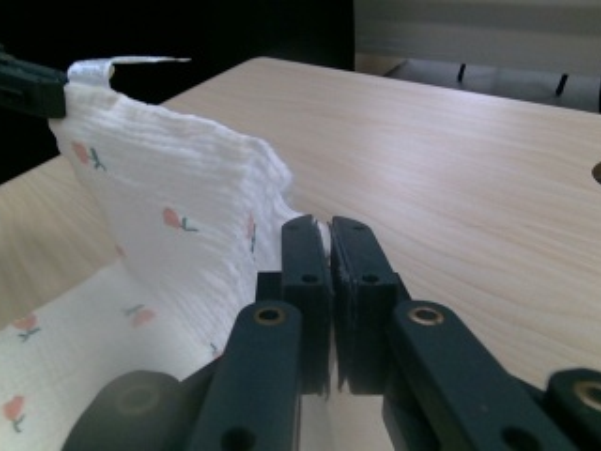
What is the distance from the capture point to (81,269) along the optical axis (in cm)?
34.1

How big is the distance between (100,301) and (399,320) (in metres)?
0.296

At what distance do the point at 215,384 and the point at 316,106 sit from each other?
477mm

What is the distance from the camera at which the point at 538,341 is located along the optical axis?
8.86 inches

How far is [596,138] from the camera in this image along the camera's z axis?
0.350m

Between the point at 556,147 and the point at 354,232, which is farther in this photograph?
the point at 556,147

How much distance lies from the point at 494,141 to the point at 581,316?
19.1 centimetres

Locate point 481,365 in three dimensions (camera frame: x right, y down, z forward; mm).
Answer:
(25, 20, 58)

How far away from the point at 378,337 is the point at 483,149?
339 mm

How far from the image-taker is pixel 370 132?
1.398 feet

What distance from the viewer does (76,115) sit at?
0.242 meters

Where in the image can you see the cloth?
[171, 205]

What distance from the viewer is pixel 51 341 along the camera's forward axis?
28.6 cm

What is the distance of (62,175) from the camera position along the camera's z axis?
0.488m

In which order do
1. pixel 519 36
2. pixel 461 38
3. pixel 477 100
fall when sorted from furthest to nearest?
pixel 461 38, pixel 519 36, pixel 477 100

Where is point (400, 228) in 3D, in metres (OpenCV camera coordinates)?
(0.075, 0.002, 0.311)

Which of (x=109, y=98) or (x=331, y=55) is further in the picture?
(x=331, y=55)

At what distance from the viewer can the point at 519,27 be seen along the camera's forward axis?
1.286 m
